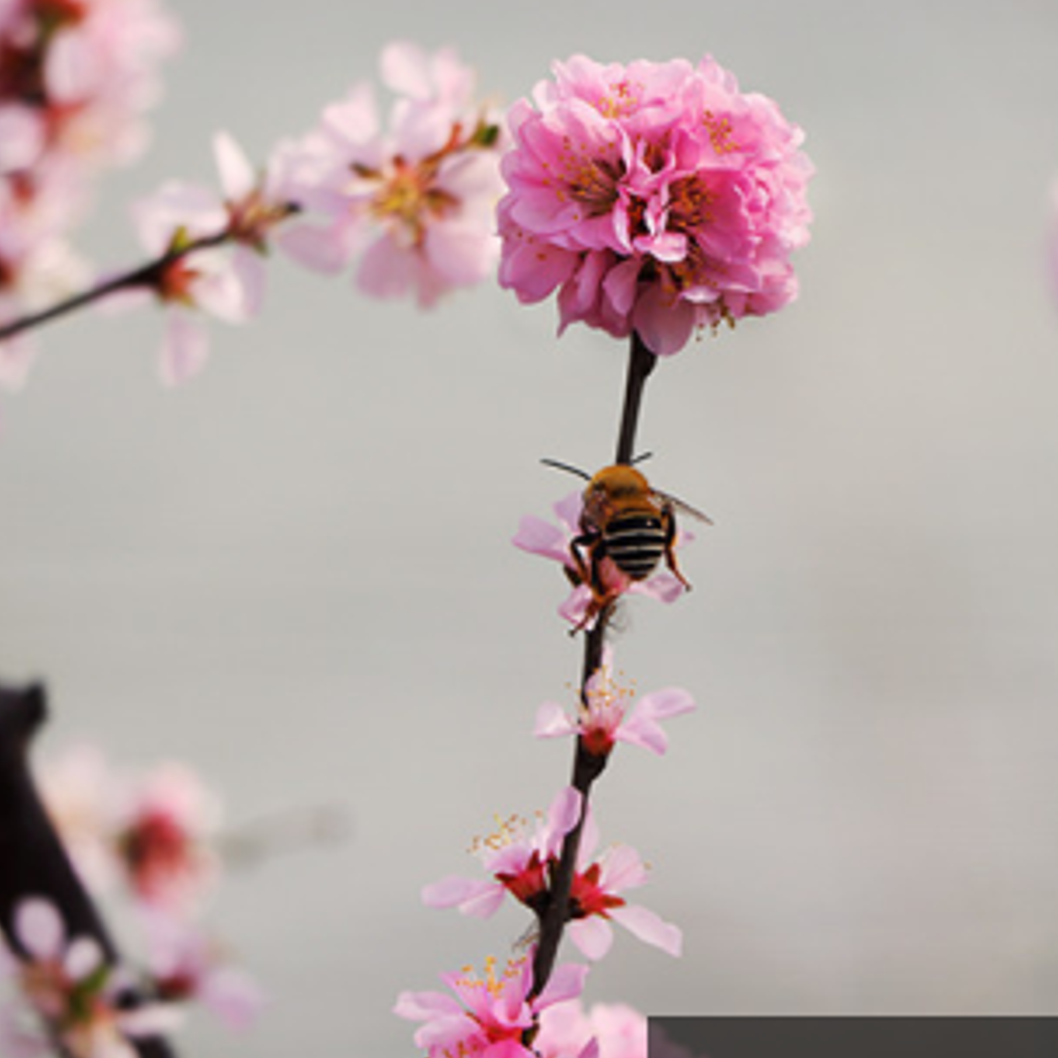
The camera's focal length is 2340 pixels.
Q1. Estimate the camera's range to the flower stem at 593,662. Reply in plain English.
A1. From the viewpoint of this photo, the flower stem at 593,662 is 0.225 metres away.

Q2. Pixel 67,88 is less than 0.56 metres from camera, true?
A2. Yes.

